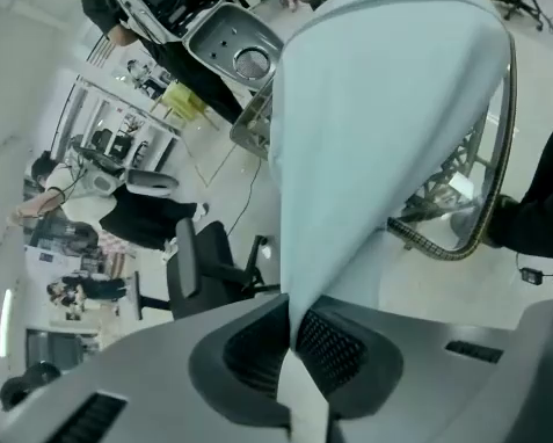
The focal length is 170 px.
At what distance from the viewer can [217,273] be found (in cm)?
57.3

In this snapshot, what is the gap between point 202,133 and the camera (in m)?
2.168

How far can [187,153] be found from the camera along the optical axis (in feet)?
7.516

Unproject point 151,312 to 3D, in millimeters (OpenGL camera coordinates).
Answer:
(-1856, -1360, -2181)

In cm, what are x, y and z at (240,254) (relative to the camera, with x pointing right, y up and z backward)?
(-27.4, -25.3, -132.3)

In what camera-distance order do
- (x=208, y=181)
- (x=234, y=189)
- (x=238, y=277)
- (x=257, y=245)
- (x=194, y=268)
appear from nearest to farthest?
1. (x=194, y=268)
2. (x=238, y=277)
3. (x=257, y=245)
4. (x=234, y=189)
5. (x=208, y=181)

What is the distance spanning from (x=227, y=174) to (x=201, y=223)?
1.852 ft

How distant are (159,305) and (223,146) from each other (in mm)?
1598

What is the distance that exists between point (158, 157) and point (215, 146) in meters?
1.668

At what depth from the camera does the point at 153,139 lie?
3061 mm

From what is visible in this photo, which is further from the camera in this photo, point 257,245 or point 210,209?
point 210,209

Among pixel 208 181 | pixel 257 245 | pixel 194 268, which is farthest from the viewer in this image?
pixel 208 181

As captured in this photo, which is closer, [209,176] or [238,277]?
[238,277]

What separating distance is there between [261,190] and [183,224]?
0.853 m

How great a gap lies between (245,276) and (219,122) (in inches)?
80.12

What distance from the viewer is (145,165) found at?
118.77 inches

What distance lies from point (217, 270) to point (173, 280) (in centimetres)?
51.3

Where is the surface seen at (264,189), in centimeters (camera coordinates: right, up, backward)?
(-9.1, 24.3, -131.9)

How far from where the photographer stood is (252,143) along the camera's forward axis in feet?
1.472

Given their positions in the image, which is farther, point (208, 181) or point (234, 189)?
point (208, 181)

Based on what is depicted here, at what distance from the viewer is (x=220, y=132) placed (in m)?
1.887

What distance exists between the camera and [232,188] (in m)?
1.546

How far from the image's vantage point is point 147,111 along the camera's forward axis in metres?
2.332
